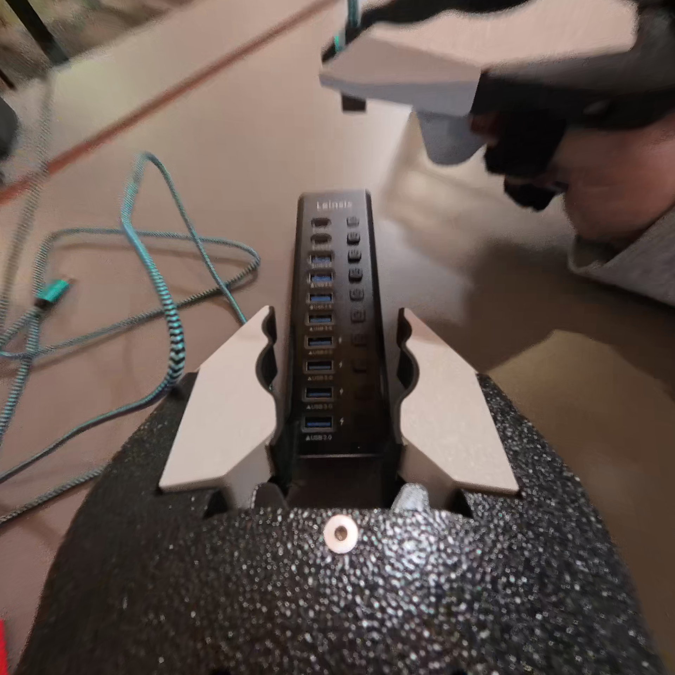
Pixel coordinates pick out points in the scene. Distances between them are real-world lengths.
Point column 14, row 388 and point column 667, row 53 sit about 13 inches from each other.
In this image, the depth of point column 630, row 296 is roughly 7 inches.
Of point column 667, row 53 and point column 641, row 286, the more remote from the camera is point column 641, row 286.
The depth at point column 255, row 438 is 3 inches.
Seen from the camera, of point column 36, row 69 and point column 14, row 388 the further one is point column 36, row 69.
